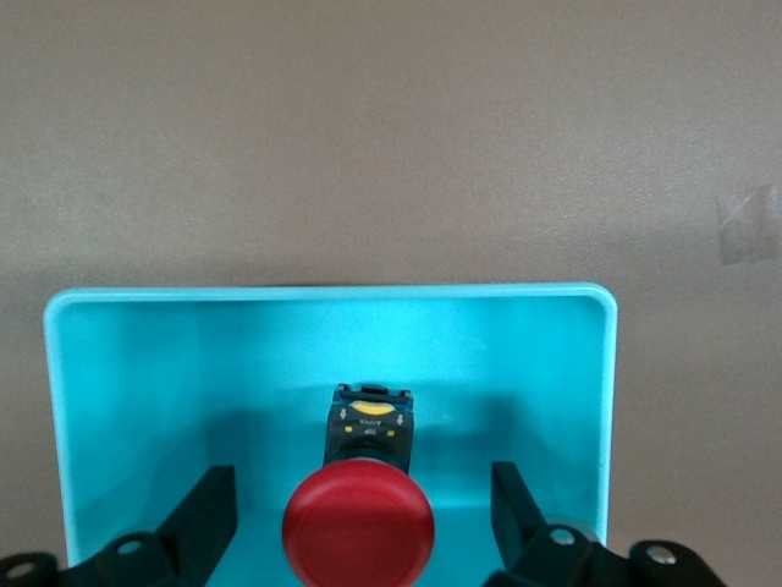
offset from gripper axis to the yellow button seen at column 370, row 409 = right 0.3 centimetres and up 2.9 centimetres
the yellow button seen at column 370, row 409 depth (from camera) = 15.0 centimetres
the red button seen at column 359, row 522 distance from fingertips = 5.2 centimetres
